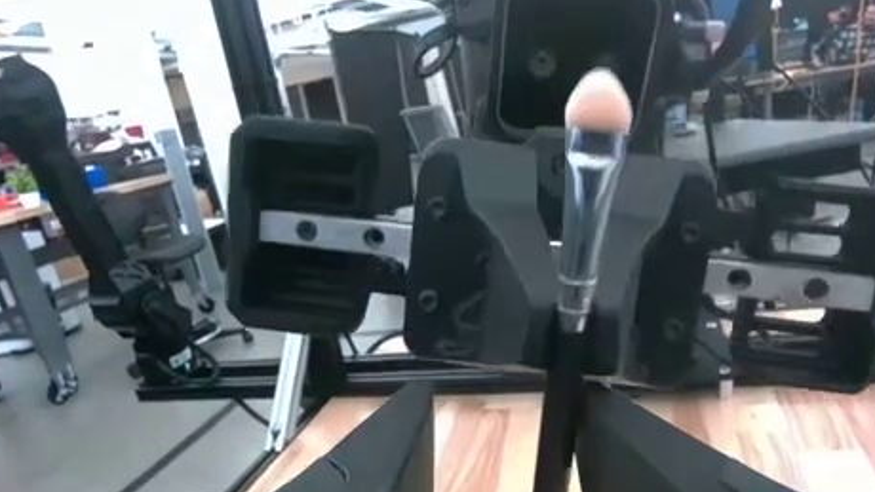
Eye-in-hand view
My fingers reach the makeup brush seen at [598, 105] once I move 1.0 cm to the right, 5.1 cm up and 0.9 cm back.
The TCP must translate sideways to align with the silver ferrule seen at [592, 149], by 1.0 cm to the right.
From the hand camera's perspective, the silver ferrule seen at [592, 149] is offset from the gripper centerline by 4.5 cm up.
